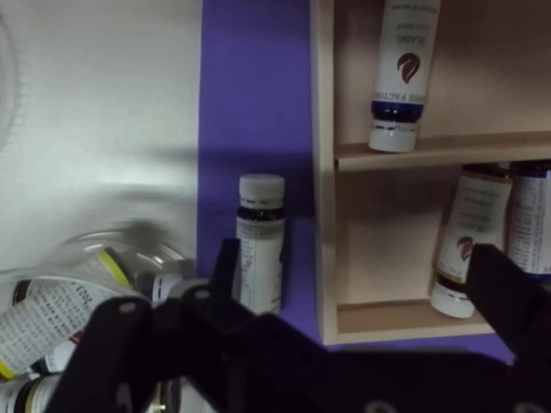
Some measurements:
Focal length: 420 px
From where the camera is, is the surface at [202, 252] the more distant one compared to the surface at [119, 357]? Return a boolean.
True
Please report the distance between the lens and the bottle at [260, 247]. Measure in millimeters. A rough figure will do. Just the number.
200
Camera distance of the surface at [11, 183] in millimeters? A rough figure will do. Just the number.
208
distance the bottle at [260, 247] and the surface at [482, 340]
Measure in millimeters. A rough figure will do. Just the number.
147
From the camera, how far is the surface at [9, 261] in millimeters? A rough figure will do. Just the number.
217
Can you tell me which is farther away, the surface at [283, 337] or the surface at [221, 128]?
surface at [221, 128]
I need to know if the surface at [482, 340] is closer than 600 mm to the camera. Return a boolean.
True
